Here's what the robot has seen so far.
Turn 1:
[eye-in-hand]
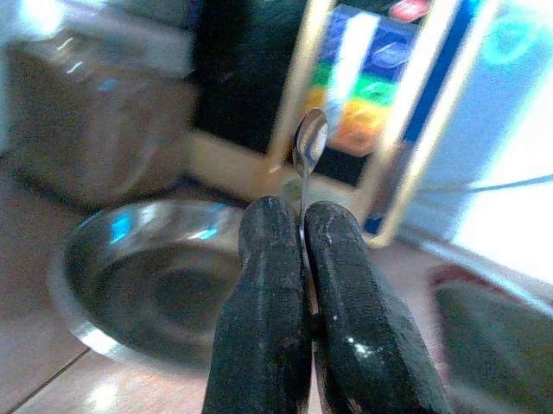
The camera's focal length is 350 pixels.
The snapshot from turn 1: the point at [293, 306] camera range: 2.4 inches
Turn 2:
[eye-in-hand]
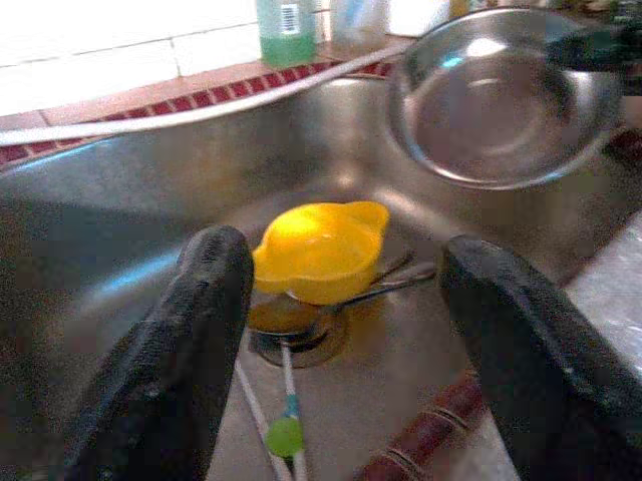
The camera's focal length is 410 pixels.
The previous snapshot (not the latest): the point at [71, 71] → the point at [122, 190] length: 3.7 inches
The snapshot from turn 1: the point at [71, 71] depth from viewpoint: 9.3 inches
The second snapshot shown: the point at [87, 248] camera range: 13.6 inches
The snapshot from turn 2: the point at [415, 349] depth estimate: 13.5 inches
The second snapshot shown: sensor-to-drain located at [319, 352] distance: 13.5 inches
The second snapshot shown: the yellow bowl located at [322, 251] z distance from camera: 14.8 inches
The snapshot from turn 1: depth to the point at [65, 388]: 6.1 inches
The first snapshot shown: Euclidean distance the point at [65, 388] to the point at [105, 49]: 8.2 inches
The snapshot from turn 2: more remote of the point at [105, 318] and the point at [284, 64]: the point at [284, 64]
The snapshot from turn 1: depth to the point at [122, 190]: 11.2 inches
